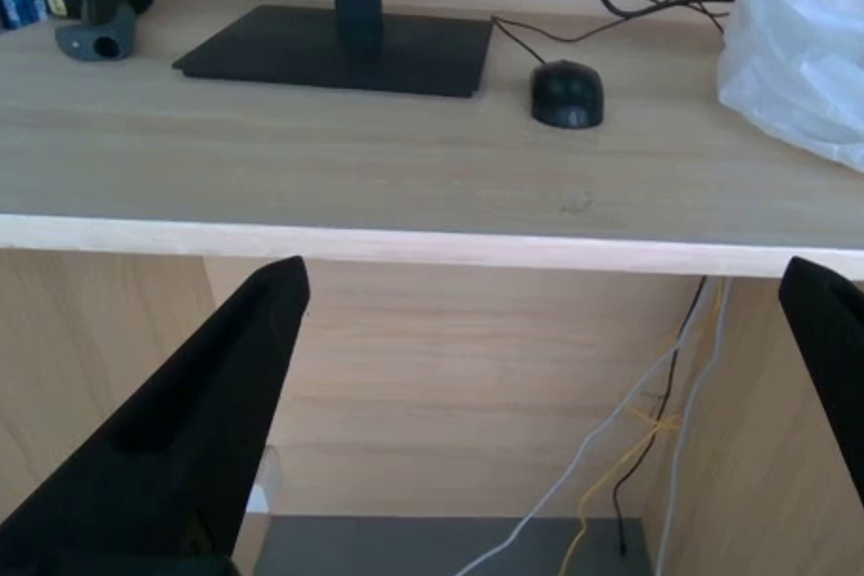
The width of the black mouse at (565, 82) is 51 mm.
